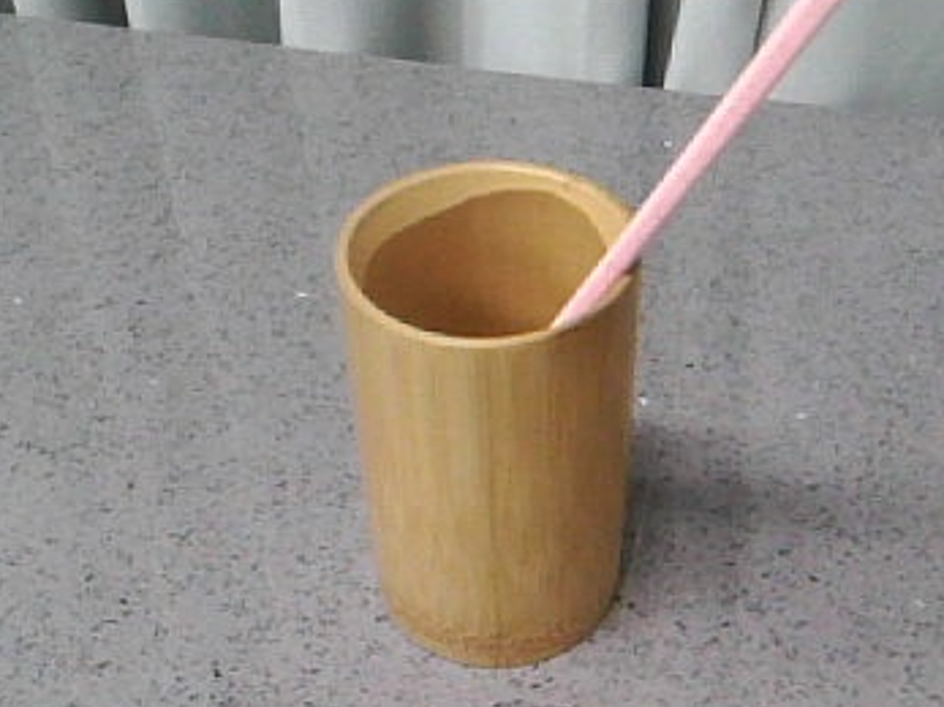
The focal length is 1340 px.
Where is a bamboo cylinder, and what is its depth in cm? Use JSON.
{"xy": [491, 417], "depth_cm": 33.3}
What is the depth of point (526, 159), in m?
0.619
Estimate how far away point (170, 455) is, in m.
0.476
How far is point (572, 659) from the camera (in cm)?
41.4
